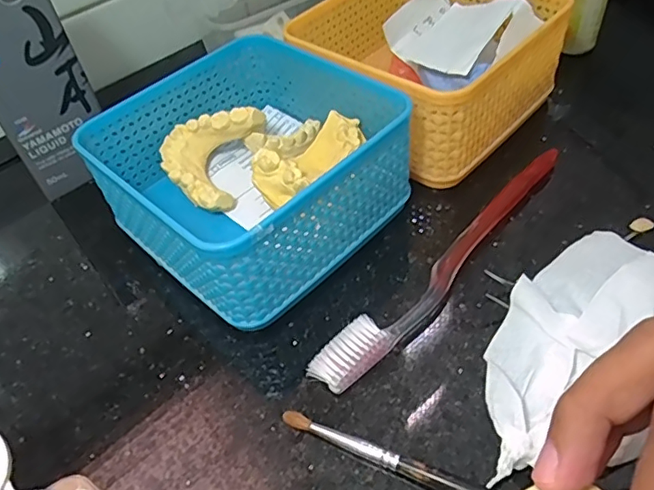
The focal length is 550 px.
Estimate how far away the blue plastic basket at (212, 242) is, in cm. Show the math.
Edge pixels: (175, 278), (396, 89)
Real span across the line of sight ≈ 15.7 cm
Span in the image = sqrt((396 - 175)^2 + (278 - 89)^2) = 291 px
Distance from the camera = focal length * real span / span in the image = 550 * 15.7 / 291 = 29.7 cm
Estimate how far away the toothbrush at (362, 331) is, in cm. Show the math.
Edge pixels: (310, 376), (558, 155)
Real span across the line of sight ≈ 16.5 cm
Span in the image = sqrt((558 - 310)^2 + (376 - 155)^2) = 332 px
Distance from the camera = focal length * real span / span in the image = 550 * 16.5 / 332 = 27.3 cm
